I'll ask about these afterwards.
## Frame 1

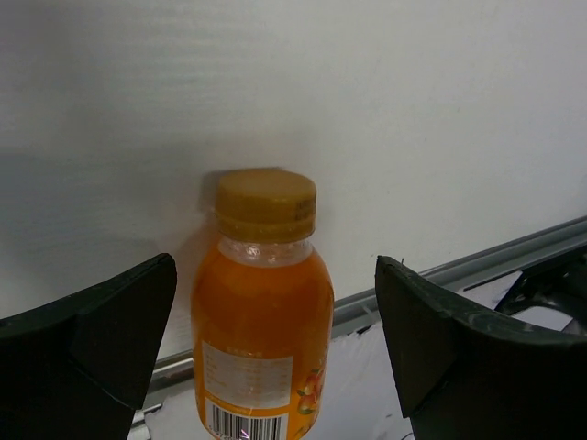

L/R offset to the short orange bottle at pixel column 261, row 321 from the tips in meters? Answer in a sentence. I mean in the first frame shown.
The TCP must translate sideways to align with the short orange bottle at pixel column 261, row 321, by 0.004 metres left.
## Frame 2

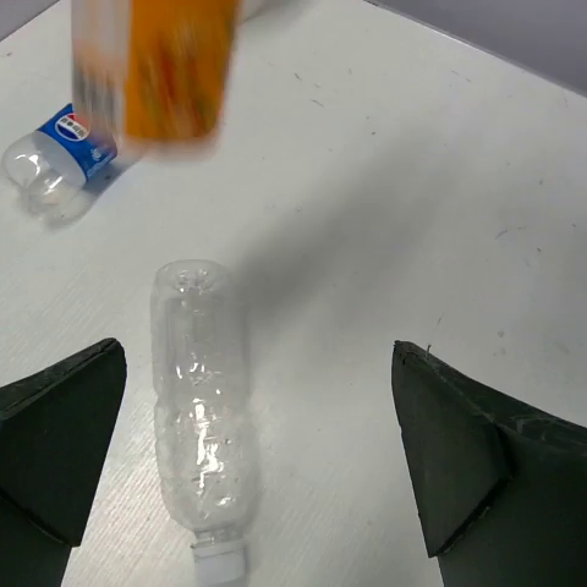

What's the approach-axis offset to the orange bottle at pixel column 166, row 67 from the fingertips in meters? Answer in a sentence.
Ignoring sideways offset, the orange bottle at pixel column 166, row 67 is ahead of the fingertips along the approach axis by 0.102 metres.
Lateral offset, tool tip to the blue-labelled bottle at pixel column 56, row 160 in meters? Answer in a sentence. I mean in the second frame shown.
The left/right displacement of the blue-labelled bottle at pixel column 56, row 160 relative to the tool tip is 0.176 metres left.
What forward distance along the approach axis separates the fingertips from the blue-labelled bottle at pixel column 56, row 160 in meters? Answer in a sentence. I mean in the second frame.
Only counting the approach direction, the blue-labelled bottle at pixel column 56, row 160 is forward of the fingertip plane by 0.256 metres.
